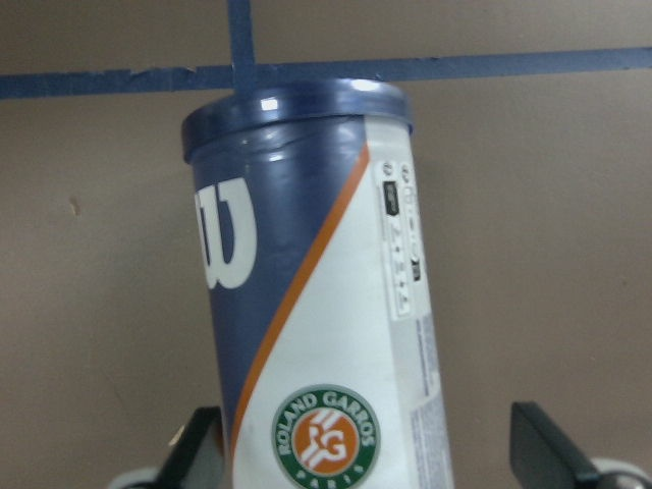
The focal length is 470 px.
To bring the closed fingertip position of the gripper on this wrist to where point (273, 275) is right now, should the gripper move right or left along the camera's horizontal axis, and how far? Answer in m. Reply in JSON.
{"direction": "left", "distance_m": 0.027}

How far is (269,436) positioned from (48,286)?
119 mm

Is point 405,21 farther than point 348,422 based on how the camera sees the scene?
Yes

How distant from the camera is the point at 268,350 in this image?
129 mm

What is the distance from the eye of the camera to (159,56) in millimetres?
196

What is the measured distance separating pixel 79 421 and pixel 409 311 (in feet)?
0.478

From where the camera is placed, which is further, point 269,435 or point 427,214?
point 427,214

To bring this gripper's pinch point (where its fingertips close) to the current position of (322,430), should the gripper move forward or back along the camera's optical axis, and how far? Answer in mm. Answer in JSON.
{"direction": "back", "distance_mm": 33}

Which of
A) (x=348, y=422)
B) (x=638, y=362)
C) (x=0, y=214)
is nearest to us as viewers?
(x=348, y=422)

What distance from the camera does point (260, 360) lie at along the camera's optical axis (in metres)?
0.130

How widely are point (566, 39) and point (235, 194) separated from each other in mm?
178

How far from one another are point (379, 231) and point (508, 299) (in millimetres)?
108

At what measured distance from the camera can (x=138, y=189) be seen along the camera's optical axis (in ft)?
0.638

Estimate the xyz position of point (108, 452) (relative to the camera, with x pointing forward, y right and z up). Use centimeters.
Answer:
(19.2, -8.9, -8.4)

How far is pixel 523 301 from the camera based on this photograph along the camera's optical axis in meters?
0.212

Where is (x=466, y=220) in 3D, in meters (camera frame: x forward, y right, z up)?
(0.209, 0.061, 0.011)

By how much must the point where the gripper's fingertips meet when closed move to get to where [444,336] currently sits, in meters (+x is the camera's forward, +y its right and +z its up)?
(0.047, 0.039, 0.018)

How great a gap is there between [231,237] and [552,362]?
16.1 centimetres

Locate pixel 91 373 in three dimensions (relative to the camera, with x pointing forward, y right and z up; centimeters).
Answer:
(19.2, -9.6, -5.2)

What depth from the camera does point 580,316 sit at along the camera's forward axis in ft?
0.703

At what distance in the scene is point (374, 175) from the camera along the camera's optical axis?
0.428 feet

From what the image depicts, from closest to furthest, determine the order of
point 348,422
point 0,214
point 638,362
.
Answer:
1. point 348,422
2. point 0,214
3. point 638,362

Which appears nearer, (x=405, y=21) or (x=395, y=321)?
(x=395, y=321)

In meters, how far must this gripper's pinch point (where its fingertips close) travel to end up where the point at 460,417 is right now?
0.069

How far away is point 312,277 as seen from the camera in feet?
0.417

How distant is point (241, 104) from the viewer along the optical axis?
0.416 ft

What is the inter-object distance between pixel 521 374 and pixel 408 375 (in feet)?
0.341
